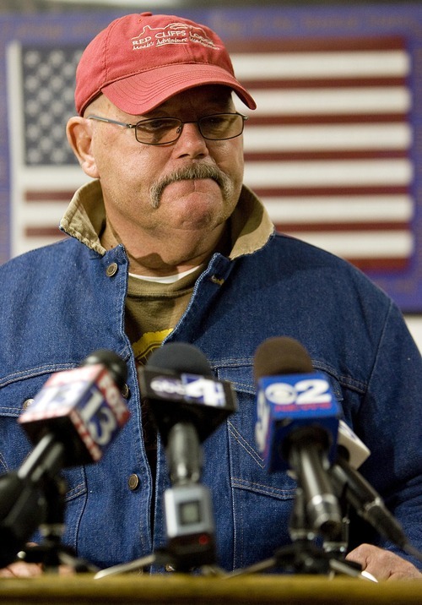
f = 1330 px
the point at (x=276, y=184) depth (from camera): 2.46 metres.
closer to camera (the eyeglasses vs the microphone windscreen at (x=180, y=359)): The microphone windscreen.
measured distance the microphone windscreen at (x=180, y=359) to the red baseball cap at (x=153, y=63): 0.61 metres.
the red baseball cap depth: 1.71 metres.
